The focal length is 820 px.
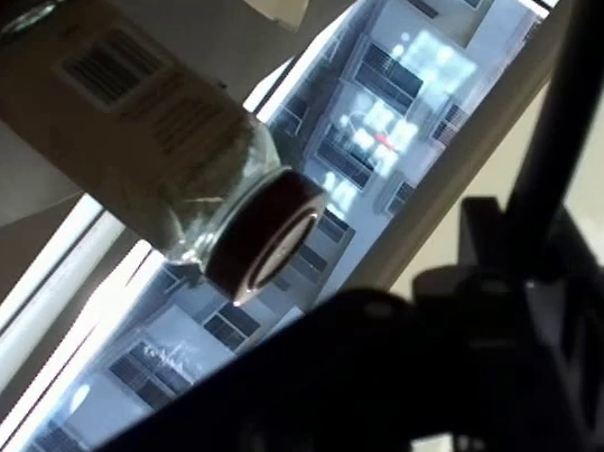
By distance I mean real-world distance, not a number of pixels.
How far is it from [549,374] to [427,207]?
2.236ft

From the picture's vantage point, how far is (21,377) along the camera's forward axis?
3.186ft

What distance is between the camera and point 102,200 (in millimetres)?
245

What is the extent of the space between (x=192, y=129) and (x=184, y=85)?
16mm

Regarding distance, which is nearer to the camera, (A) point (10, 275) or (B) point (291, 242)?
(B) point (291, 242)

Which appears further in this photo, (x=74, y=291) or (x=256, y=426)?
(x=74, y=291)

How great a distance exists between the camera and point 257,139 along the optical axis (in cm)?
24.6

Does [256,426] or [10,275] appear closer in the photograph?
[256,426]

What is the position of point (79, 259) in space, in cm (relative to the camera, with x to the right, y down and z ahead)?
(-23.3, 3.3, 89.1)

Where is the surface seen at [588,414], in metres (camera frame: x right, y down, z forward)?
(0.045, 0.030, 0.129)

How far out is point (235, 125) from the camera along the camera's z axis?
0.804ft

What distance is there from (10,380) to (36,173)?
2.291 ft

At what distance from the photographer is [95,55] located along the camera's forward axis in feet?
0.818

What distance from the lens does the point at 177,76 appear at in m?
0.251

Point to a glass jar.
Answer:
(119, 113)

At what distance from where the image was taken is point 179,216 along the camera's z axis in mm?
233

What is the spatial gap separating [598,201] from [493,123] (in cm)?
13.7

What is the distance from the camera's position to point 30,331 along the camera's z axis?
920mm
